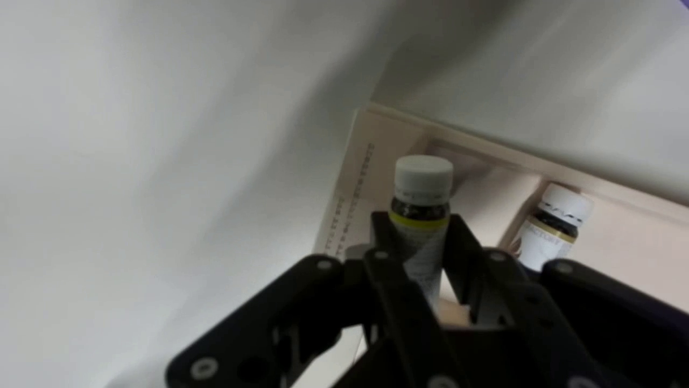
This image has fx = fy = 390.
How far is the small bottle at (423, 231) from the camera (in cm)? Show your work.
Real span ~ 2.0 cm
Edges: (394, 227), (445, 234)
Span in the image = sqrt((445 - 394)**2 + (234 - 227)**2) = 51 px
Depth = focal length * real span / span in the image = 390 * 2.0 / 51 = 15.3 cm
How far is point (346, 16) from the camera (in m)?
0.195
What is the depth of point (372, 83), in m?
0.201
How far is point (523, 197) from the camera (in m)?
0.207
